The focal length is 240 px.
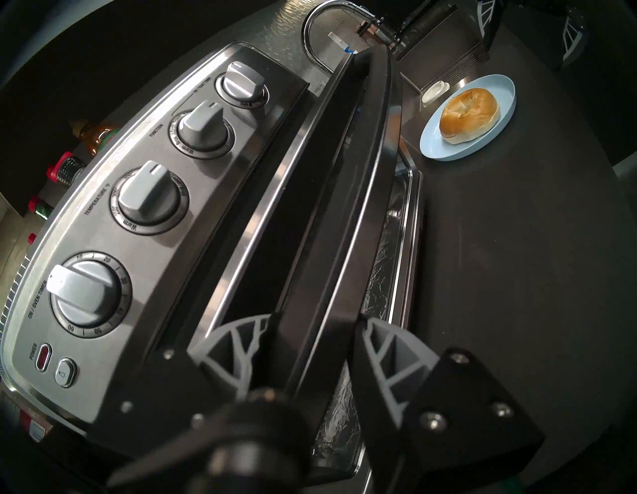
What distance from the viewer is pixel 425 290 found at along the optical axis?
293 mm

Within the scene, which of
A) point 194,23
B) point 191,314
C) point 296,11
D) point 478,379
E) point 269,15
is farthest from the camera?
point 296,11

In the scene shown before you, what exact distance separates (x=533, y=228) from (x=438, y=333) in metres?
0.144

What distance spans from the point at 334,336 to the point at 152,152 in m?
0.174

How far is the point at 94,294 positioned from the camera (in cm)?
10.9

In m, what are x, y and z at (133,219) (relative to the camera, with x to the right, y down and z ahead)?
(-0.114, -0.016, 0.138)

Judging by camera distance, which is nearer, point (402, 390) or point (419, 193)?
point (402, 390)

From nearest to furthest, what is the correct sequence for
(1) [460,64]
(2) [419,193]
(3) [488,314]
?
(3) [488,314] → (2) [419,193] → (1) [460,64]

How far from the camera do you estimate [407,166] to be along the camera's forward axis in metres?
0.335

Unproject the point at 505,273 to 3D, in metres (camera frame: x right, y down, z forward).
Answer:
(0.186, 0.027, 0.219)

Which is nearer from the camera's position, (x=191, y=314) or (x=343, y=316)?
(x=343, y=316)

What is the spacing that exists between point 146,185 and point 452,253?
31.2 centimetres

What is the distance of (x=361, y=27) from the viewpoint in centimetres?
102.0

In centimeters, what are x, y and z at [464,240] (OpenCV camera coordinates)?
(17.8, -0.6, 27.9)

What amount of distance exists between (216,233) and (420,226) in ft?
0.817

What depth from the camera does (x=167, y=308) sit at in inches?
5.51

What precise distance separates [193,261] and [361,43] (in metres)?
1.475

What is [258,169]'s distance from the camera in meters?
0.207

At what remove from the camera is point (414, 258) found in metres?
0.272

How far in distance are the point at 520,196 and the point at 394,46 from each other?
1270 millimetres

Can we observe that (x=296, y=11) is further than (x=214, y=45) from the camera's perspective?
Yes

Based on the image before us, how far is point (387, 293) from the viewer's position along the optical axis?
24.4cm

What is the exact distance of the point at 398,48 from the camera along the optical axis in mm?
1031
